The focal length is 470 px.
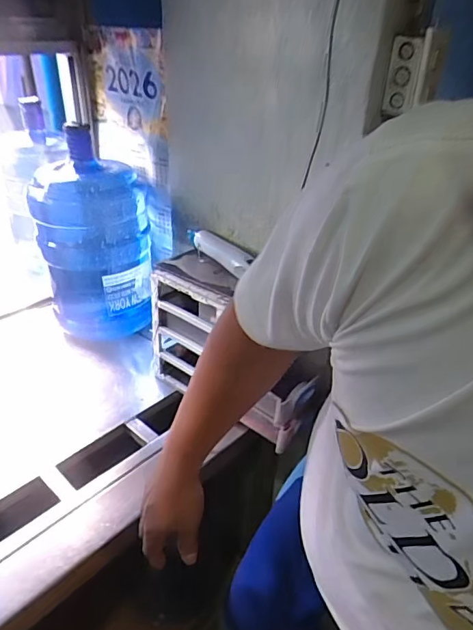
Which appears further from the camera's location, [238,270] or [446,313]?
[238,270]

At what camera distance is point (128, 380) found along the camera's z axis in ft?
3.460

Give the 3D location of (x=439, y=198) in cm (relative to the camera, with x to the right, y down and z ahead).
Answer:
(8.4, -4.8, 19.4)

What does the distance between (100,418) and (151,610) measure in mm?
644

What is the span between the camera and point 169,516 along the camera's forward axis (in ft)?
1.691

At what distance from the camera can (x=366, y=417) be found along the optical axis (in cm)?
26.0

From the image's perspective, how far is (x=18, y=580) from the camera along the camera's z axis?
66.0cm

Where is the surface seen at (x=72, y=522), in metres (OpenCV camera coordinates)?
(-0.257, 0.324, 0.737)

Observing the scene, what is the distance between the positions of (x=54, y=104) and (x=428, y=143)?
1529mm

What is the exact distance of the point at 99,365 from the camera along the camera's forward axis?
3.571ft

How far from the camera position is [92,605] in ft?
3.862

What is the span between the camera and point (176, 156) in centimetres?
99.8

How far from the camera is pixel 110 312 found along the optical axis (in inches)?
45.06

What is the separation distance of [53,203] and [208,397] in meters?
0.657

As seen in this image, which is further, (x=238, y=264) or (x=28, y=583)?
(x=238, y=264)

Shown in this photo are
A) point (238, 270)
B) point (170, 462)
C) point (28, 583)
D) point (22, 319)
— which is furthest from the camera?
point (22, 319)

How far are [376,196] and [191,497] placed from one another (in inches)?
16.56

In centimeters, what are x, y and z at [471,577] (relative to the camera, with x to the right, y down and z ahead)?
(13.1, 14.6, 26.3)

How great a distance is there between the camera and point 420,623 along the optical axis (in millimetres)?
351

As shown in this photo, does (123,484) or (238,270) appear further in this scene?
(238,270)

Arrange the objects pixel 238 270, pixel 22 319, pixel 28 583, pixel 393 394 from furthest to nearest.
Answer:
pixel 22 319, pixel 238 270, pixel 28 583, pixel 393 394

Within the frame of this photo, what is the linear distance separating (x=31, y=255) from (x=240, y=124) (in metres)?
0.911

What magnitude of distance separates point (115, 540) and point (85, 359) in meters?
0.472
